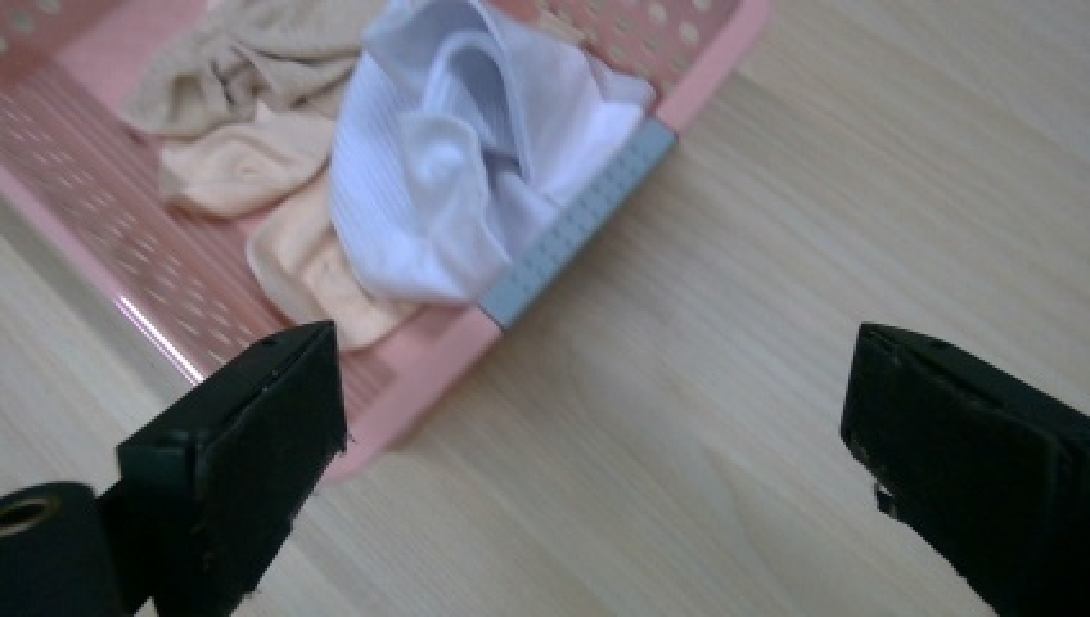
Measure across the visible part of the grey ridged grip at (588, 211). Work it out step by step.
Physical span ≈ 7.6 cm
Edges: (492, 317), (664, 129)
Span in pixels = sqrt((664 - 492)^2 + (317 - 129)^2) = 255 px
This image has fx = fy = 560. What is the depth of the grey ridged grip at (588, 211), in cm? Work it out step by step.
Distance from the camera = focal length * physical span / span in pixels = 560 * 7.6 / 255 = 16.7 cm
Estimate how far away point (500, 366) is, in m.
0.230
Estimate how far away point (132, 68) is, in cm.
27.5
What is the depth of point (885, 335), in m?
0.083
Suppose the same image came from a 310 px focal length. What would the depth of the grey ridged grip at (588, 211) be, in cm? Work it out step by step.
Distance from the camera = focal length * physical span / span in pixels = 310 * 7.6 / 255 = 9.2 cm
